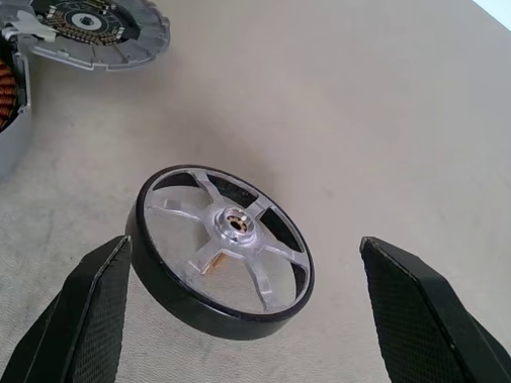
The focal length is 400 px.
gripper opening for the dark spoked rotor wheel at pixel (245, 226) (centimetres) = 7.3
the dark spoked rotor wheel at pixel (245, 226) camera distance (centimetres) = 16.6
